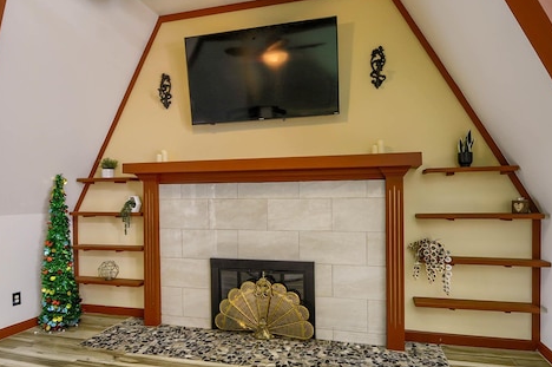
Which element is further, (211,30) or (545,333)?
(211,30)

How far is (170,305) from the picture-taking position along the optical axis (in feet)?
10.7

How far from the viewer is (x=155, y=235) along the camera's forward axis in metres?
3.28

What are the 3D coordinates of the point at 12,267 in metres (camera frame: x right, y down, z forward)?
(-2.59, 0.84, 3.25)

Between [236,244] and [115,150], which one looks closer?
[236,244]

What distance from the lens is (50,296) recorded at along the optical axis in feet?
10.7

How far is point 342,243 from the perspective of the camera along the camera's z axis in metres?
2.80

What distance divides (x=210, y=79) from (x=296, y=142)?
3.35ft

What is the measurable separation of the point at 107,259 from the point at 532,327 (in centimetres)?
426

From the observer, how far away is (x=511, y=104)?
2.07 m

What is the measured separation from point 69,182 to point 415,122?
3.67 metres

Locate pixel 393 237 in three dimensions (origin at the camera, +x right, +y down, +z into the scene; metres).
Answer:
(1.00, 0.46, 2.60)

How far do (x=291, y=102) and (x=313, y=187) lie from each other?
0.80 m

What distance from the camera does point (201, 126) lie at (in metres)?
3.40

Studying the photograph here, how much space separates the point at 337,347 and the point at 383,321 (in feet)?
1.51

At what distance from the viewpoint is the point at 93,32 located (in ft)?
10.00

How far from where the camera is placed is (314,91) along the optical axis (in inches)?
113

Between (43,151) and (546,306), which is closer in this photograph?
(546,306)

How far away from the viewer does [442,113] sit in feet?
9.01

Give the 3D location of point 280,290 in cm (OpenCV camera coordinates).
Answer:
(5, 102, 294)

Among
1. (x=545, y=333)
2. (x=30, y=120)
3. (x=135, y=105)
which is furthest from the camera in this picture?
(x=135, y=105)

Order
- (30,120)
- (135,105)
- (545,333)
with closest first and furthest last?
(545,333) < (30,120) < (135,105)

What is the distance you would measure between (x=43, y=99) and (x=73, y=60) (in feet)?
1.44
